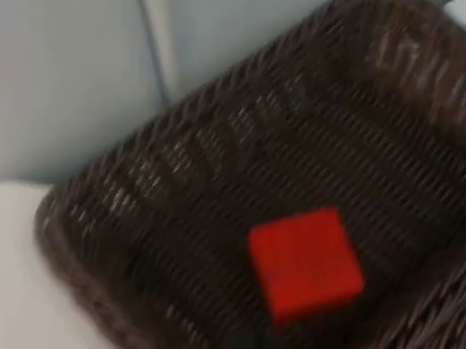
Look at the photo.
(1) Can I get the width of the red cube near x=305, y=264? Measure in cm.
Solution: The red cube near x=305, y=264: about 5.2cm.
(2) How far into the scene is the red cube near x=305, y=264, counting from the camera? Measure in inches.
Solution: Close to 13.4in.
